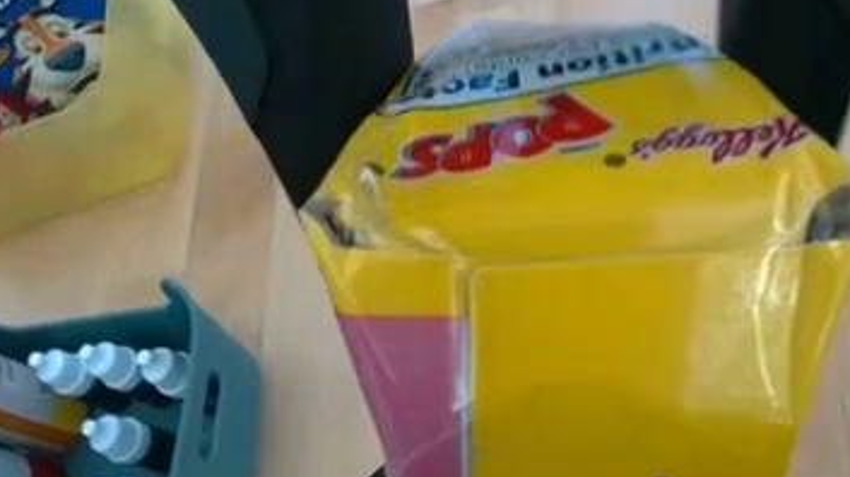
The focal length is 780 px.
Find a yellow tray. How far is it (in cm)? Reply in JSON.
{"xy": [102, 148], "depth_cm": 37.5}
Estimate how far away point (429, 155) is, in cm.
6.5
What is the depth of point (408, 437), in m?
0.061
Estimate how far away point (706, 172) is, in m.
0.057
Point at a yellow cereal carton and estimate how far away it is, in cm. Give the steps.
Location: (588, 220)
Opposite edges: (341, 322), (785, 459)
Size in the image = √((785 - 341)² + (459 - 322)²) = 465 px
Actual size ≈ 3.5 cm
Distance = focal length × actual size / size in the image = 780 × 3.5 / 465 = 5.9 cm
